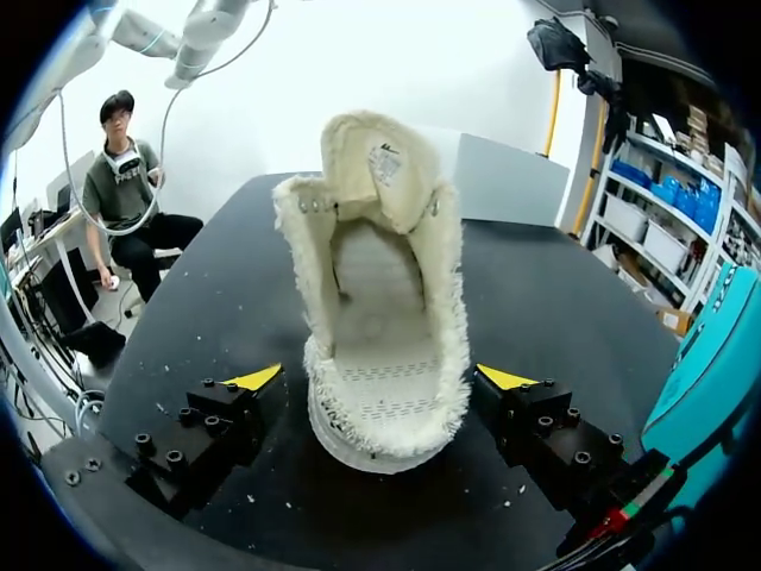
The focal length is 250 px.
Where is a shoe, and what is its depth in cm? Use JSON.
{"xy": [381, 356], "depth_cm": 14.4}
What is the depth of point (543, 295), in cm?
23.2
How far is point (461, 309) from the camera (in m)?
0.11
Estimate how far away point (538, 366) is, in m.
0.15
